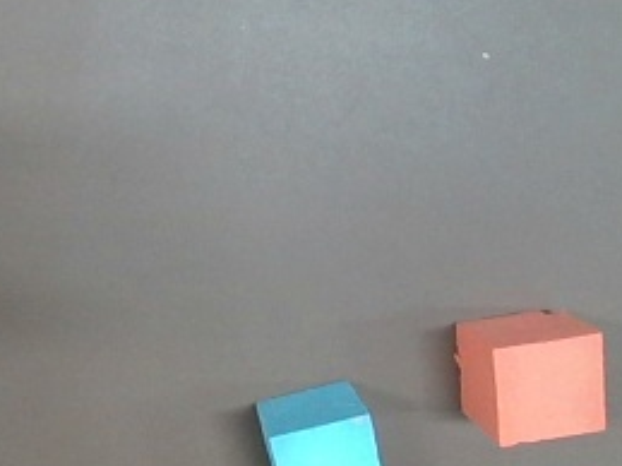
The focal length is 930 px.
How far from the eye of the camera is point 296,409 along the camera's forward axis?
555 millimetres

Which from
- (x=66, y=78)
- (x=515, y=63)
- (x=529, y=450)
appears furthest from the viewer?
(x=529, y=450)

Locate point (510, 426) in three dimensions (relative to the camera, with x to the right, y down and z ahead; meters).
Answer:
(0.109, 0.109, 0.542)

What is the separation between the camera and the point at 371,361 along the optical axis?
58.6 cm

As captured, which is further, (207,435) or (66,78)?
(207,435)

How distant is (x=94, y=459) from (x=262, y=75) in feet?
0.838

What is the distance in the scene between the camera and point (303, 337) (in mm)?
575

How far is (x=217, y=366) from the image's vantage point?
567 mm

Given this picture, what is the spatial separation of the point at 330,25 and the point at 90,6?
0.449 feet

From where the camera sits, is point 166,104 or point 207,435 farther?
point 207,435

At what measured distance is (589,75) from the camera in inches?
22.90

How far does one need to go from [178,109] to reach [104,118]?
43 mm

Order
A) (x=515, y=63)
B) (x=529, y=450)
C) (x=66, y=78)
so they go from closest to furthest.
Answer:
(x=66, y=78), (x=515, y=63), (x=529, y=450)

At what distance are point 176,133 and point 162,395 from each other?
0.525 feet

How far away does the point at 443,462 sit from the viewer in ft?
1.990

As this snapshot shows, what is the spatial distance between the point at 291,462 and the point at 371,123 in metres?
0.201

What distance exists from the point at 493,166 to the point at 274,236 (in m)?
0.135

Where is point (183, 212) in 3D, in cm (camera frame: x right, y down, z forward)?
(-7.6, -1.2, 54.8)

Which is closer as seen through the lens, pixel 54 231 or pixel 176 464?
pixel 54 231

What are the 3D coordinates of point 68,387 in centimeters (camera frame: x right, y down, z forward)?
(-14.8, 9.5, 55.1)

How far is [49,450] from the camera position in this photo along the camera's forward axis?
0.555 m

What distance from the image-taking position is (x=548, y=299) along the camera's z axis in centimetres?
60.1

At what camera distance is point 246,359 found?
1.871 feet
